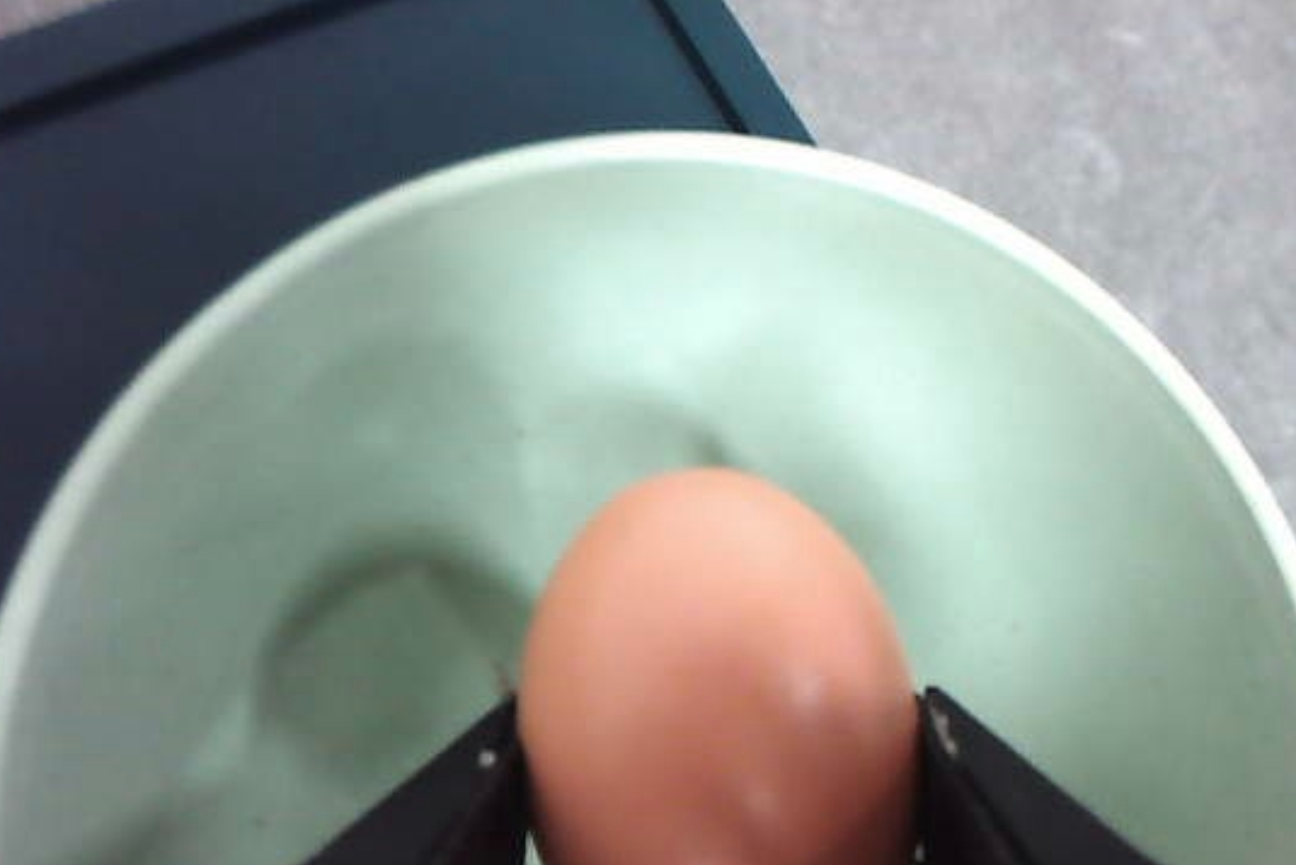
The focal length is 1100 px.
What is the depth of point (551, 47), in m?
0.192
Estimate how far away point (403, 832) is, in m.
0.094
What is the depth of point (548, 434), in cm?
15.6
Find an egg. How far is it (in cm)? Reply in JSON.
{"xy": [720, 706], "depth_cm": 9.8}
